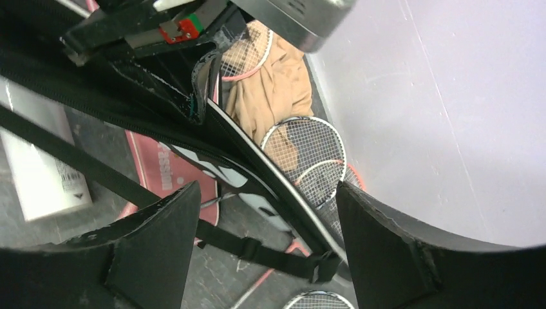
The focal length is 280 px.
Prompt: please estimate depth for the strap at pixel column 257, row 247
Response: 0.261 m.

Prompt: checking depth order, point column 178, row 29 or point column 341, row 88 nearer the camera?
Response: Point column 178, row 29.

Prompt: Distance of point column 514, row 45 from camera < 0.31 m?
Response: No.

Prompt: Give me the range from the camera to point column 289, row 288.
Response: 0.514 m.

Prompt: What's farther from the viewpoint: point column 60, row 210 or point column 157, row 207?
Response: Point column 60, row 210.

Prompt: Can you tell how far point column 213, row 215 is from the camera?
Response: 0.439 m.

